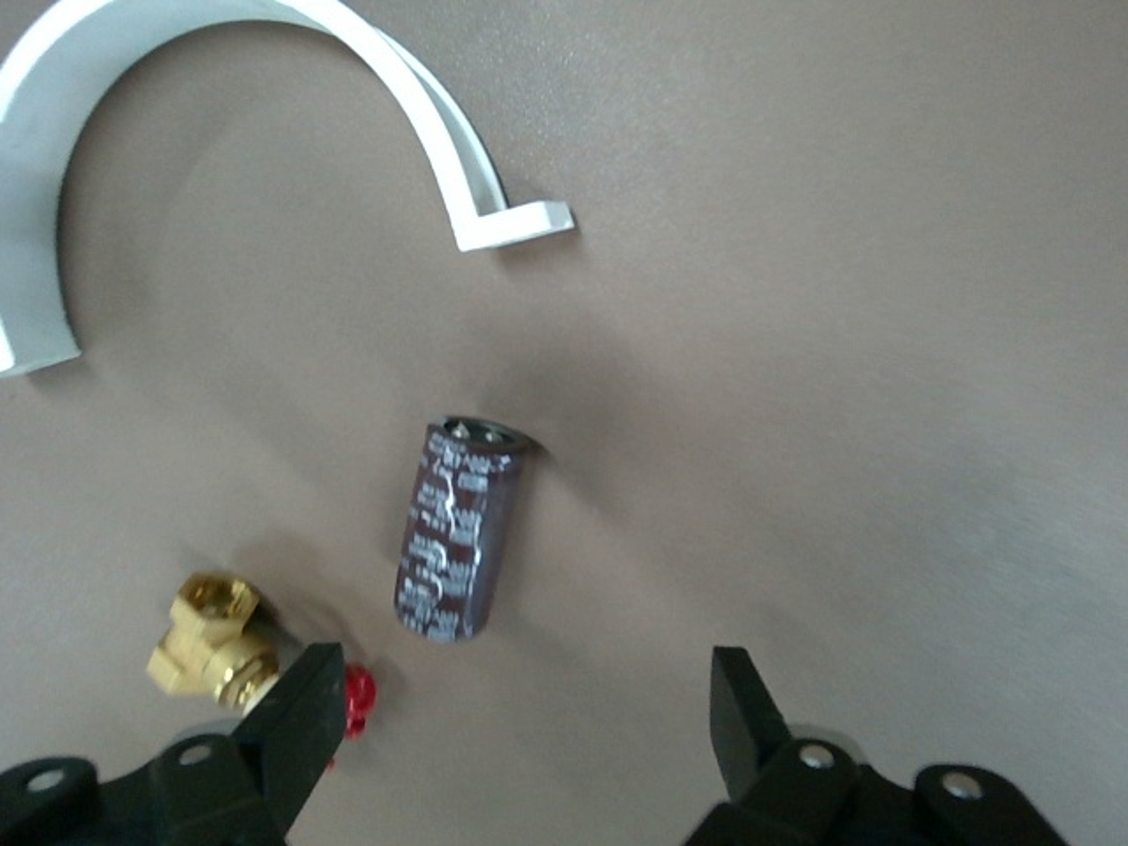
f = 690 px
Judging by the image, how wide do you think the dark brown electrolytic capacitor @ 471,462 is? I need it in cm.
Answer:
That'd be about 2.8 centimeters.
